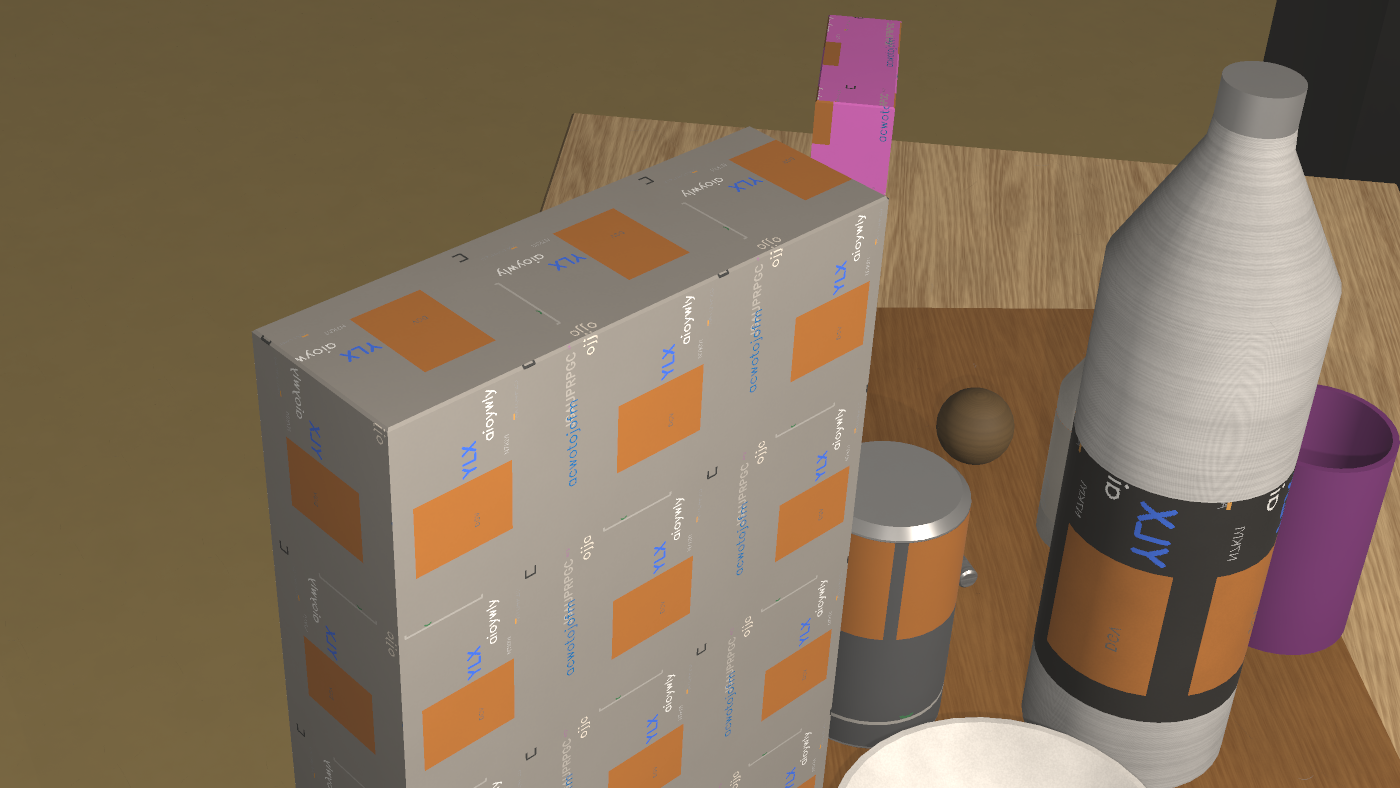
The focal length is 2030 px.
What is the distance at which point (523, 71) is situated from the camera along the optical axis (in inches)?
123.72

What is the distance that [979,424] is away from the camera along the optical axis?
3.348 feet

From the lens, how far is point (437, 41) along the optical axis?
321.7 centimetres

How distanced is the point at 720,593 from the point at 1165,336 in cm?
20.2

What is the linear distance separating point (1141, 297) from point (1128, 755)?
21.6cm

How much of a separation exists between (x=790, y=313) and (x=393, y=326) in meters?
0.127

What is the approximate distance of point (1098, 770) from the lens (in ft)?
2.763

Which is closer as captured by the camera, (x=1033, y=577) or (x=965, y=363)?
(x=1033, y=577)

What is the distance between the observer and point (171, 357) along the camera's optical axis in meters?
2.458

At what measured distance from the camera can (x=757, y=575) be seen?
667 millimetres

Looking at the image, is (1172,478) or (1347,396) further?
(1347,396)

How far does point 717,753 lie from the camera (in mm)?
701

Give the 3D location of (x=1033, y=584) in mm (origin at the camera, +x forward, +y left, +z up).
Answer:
(969, -160, -91)

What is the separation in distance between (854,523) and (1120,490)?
105 mm

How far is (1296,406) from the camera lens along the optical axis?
0.759 metres

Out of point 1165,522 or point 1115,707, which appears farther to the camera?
point 1115,707

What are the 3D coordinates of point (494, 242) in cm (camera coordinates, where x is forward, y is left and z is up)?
(58.9, 6.0, 4.4)
